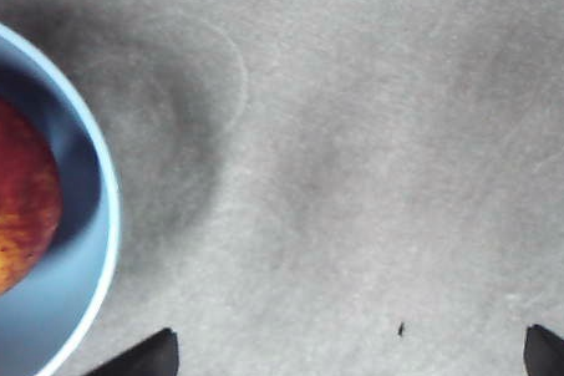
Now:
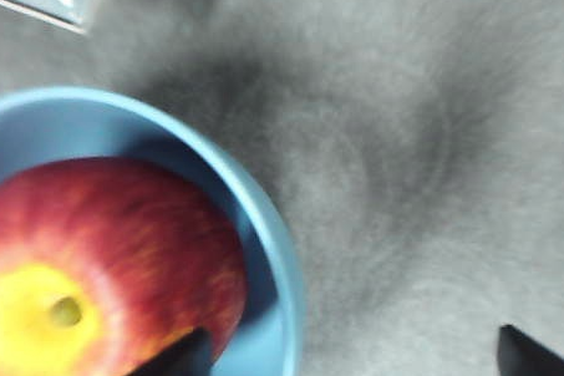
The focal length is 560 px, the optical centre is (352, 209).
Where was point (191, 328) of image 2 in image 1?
[16, 215]
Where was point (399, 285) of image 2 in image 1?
[204, 208]
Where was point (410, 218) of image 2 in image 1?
[213, 150]
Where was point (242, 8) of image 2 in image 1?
out of view
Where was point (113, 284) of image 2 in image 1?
out of view
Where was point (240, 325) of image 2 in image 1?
[49, 250]
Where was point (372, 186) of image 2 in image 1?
[180, 122]
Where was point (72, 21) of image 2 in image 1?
out of view
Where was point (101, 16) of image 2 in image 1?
out of view
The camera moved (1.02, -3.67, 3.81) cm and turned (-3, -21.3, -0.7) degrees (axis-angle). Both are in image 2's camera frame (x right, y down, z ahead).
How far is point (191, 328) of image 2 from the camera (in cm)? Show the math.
In image 1: (16, 215)
Lens distortion: small
Corrected for the turn = (16, 215) rotated by (3, 21.3, 0.7) degrees = (257, 184)
Shift in y = 184 − 328 = -144 px
Pixels from centre = 184 − 209 = -25 px
Depth = (focal length × move down − pixels from centre × move ahead) / shift = (560 × (-3.67) − (-25) × 3.81) / (-144) = (-2055.2 − (-95.25)) / (-144) = -1959.95 / (-144) = 13.6 cm
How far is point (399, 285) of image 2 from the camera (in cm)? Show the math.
In image 1: (204, 208)
Lens distortion: small
Corrected for the turn = (204, 208) rotated by (3, 21.3, 0.7) degrees = (416, 178)
Shift in y = 178 − 285 = -107 px
Pixels from centre = 178 − 209 = -31 px
Depth = (focal length × move down − pixels from centre × move ahead) / shift = (560 × (-3.67) − (-31) × 3.81) / (-107) = (-2055.2 − (-118.11)) / (-107) = -1937.09 / (-107) = 18.1 cm
